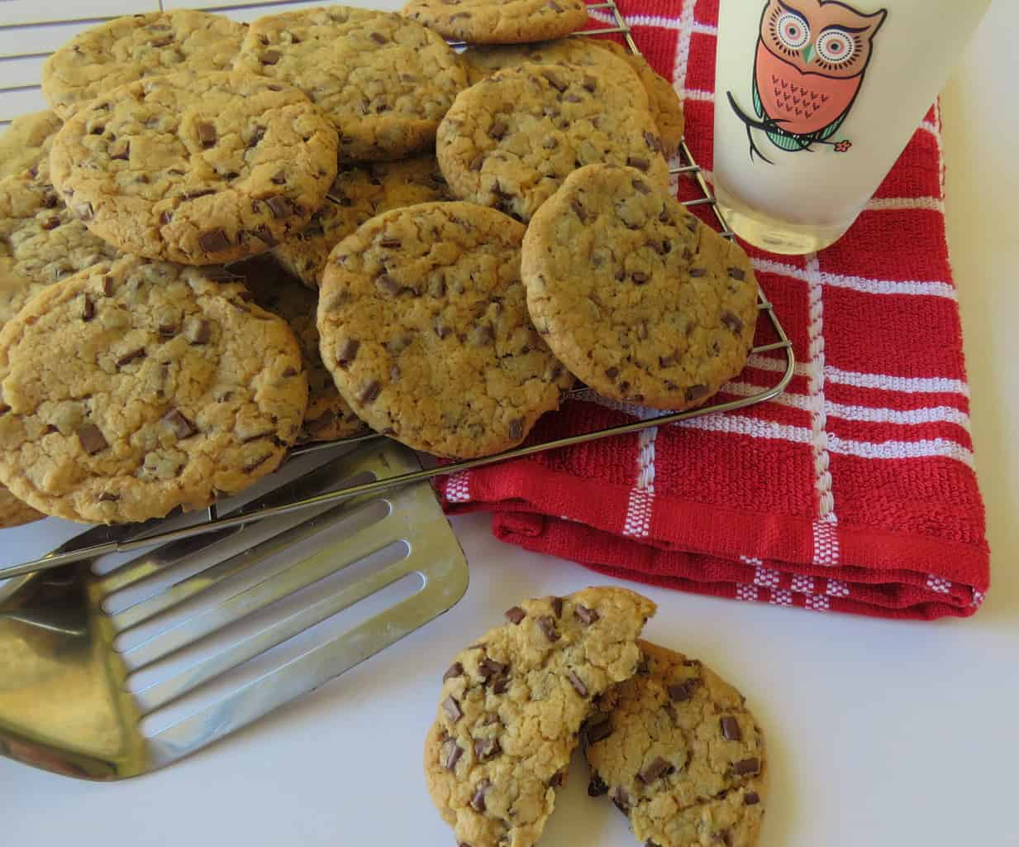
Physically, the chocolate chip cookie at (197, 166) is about 8.4 centimetres in length.
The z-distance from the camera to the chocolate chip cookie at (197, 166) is 39.8 centimetres.
